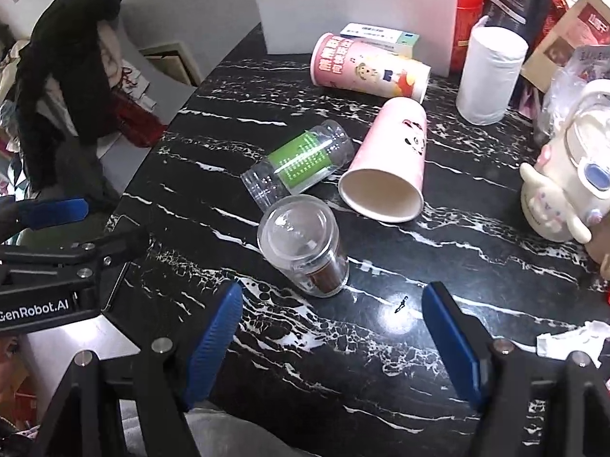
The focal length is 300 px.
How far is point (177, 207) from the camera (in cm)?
39.0
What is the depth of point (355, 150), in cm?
38.8
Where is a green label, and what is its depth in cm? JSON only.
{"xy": [302, 157], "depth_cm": 32.5}
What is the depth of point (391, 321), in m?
0.282
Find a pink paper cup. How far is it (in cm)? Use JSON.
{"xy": [393, 146], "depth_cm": 28.6}
